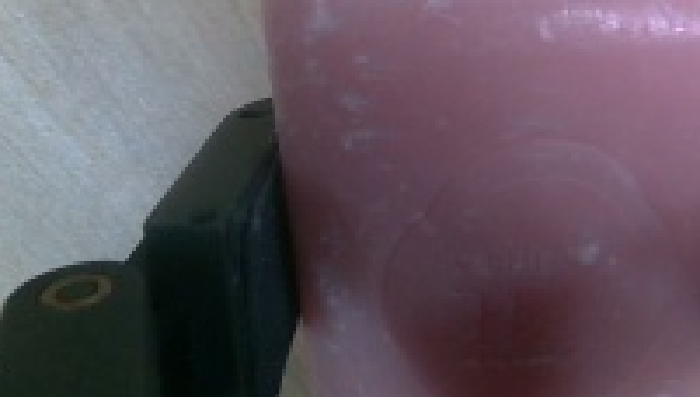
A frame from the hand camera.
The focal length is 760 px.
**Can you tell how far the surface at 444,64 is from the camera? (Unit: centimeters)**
I'd estimate 6.4 cm.

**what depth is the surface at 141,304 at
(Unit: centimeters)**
Depth: 6.9 cm.

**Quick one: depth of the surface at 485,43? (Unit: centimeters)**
Its depth is about 6.3 cm.

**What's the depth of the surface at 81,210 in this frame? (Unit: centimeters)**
Somewhere near 12.4 cm.

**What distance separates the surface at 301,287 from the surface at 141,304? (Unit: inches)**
About 0.8 in apart.

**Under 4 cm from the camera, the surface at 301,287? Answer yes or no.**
no

